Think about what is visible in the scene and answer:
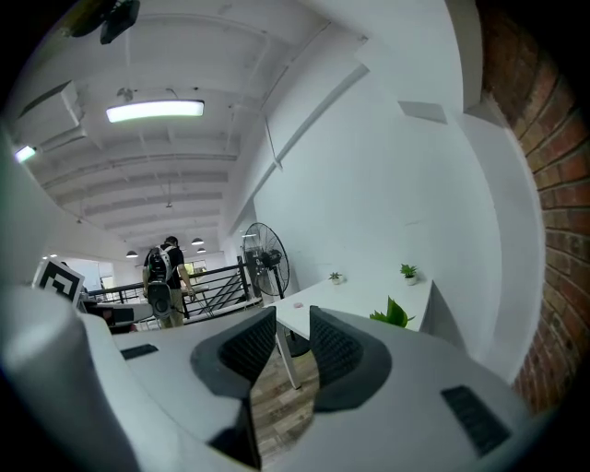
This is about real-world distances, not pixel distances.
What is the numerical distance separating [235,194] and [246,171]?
0.972 m

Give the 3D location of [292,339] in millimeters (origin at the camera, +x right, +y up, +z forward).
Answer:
(-22, -1155, 1402)

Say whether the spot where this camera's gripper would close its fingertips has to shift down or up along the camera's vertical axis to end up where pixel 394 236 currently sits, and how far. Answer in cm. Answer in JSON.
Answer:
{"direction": "up", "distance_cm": 7.0}

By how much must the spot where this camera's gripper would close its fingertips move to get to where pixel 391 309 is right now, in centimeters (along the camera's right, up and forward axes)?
(23.3, -11.1, 16.1)

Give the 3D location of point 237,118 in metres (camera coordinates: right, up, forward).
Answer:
(-0.958, 2.028, 1.799)

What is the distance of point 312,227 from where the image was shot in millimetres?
1220

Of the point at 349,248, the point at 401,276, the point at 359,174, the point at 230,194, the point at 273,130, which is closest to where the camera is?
the point at 401,276

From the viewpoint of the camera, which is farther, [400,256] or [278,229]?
[278,229]

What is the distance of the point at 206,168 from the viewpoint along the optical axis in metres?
2.973

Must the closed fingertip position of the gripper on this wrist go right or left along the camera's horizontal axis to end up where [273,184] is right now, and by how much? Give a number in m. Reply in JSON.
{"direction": "left", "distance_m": 0.262}

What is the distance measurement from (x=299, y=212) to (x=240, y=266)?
274.1 cm

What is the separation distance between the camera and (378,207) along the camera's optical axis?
72.8cm

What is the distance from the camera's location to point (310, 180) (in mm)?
1151

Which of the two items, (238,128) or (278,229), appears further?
(238,128)

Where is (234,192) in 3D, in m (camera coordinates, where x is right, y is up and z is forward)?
(-1.451, 1.144, 3.121)

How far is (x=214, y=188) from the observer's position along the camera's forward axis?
12.690 ft

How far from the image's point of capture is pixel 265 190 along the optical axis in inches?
74.73

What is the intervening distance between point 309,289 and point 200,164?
364.1 centimetres

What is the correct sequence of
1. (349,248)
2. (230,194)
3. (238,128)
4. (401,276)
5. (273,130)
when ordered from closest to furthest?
(401,276) → (349,248) → (273,130) → (238,128) → (230,194)

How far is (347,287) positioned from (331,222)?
1.578 ft

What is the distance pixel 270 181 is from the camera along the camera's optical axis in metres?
1.729

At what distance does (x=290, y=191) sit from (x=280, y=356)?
1709 mm

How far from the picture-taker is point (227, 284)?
11.814 feet

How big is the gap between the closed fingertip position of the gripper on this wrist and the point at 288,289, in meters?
1.718

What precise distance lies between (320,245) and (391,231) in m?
0.586

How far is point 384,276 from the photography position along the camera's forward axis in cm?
73.8
